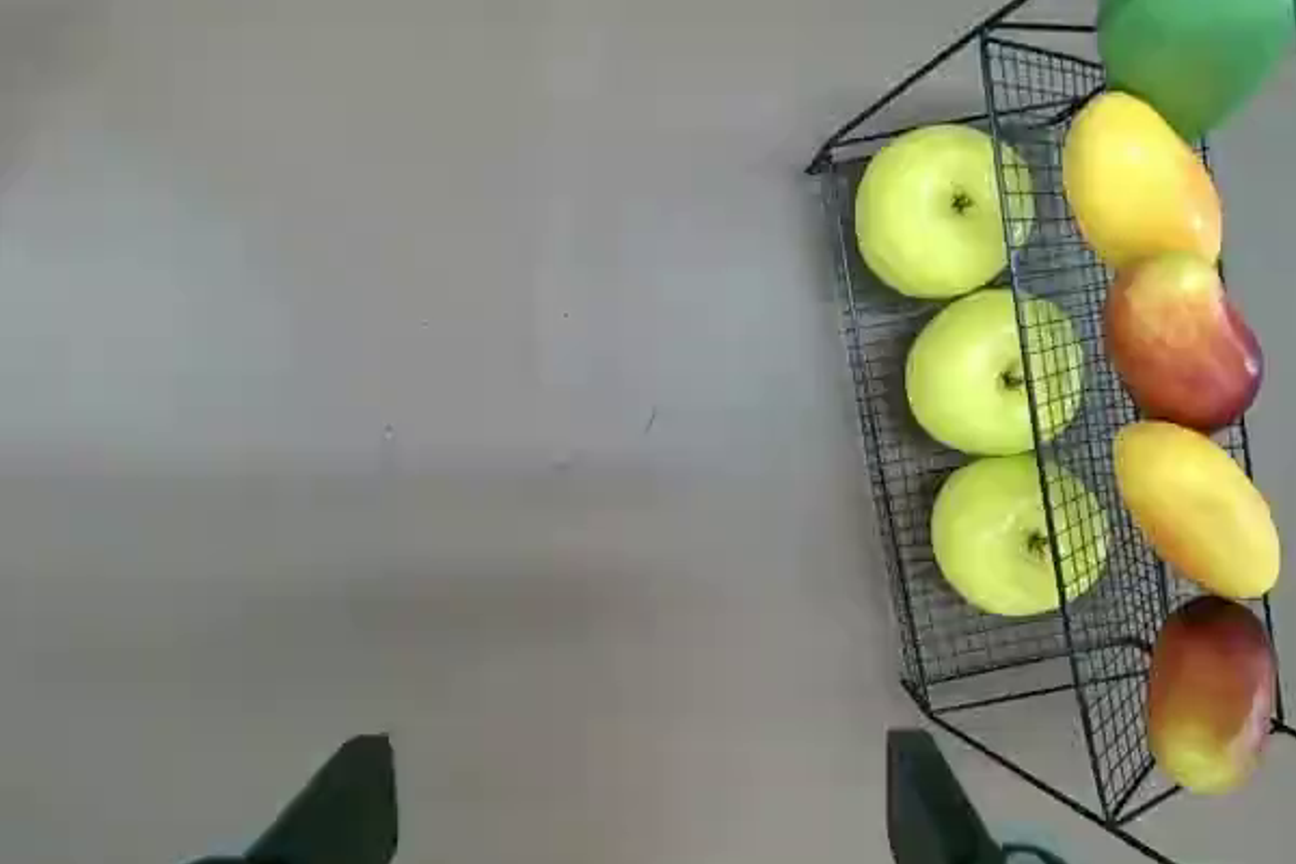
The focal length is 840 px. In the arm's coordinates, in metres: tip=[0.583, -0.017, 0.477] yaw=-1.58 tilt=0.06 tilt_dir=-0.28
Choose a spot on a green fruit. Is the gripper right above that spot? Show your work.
Green fruit: at (1195, 16)
Going straight down, the gripper lands at: (675, 480)
Offset right in the picture ≈ 0.217 m
Offset up in the picture ≈ 0.218 m
Picture right, in the arm's axes = (cos(yaw), sin(yaw)) = (cos(-1.58), sin(-1.58)) = (-0.009, -1.000)
Picture up, in the arm's axes = (-sin(yaw), cos(yaw)) = (1.000, -0.009)
Move = offset right × picture right + offset up × picture up = 0.217 × (-0.009, -1.000) + 0.218 × (1.000, -0.009) = (0.216, -0.219) m
New position = tip + move = (0.583, -0.017) + (0.216, -0.219) = (0.799, -0.236) m
Length of the move = √(0.216² + (-0.219)²) = 0.308 m
Lined up (within 0.02 m)? 0.308 ≥ 0.02, so no
